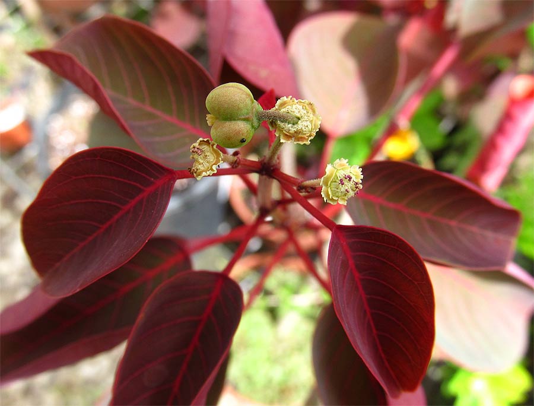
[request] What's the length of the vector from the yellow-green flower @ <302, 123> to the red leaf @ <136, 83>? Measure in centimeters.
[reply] Approximately 4.2 cm.
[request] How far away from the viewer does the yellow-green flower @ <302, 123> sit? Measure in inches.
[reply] It's 3.0 in away.
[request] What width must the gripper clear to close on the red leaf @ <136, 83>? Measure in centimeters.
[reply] The red leaf @ <136, 83>: about 1.7 cm.
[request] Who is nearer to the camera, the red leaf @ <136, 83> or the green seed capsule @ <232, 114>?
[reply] Should be the green seed capsule.
